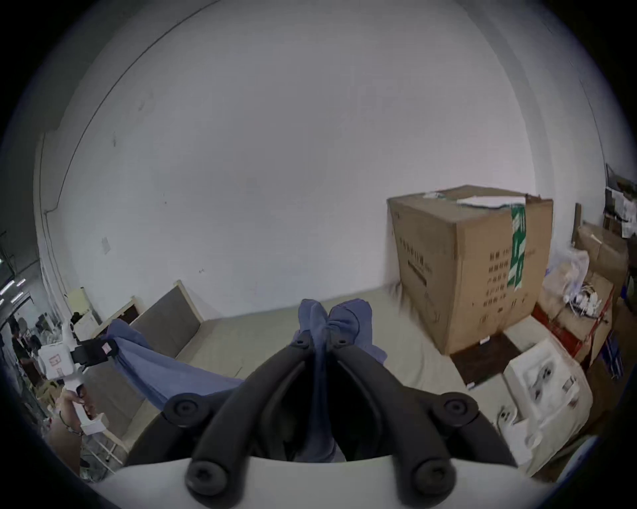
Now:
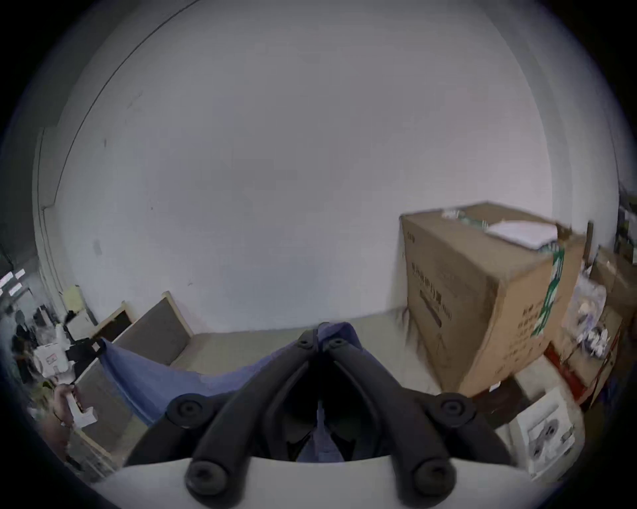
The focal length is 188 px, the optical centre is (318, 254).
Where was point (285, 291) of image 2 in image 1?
[289, 271]
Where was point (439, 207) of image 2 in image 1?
[422, 191]
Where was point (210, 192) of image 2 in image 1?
[222, 185]
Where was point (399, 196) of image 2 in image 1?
[385, 182]
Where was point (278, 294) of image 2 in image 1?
[283, 274]
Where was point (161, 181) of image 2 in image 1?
[174, 177]
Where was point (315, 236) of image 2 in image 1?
[314, 219]
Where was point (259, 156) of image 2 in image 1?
[265, 153]
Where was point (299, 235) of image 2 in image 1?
[301, 219]
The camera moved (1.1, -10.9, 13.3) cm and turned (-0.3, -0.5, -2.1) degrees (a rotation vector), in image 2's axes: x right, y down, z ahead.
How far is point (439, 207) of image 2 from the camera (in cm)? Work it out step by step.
In image 1: (422, 191)
Lens distortion: too large to triangulate
Depth by eye ≈ 75.7 cm
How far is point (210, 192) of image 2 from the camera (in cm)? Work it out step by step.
In image 1: (222, 185)
Lens distortion: too large to triangulate
Depth by eye ≈ 80.7 cm
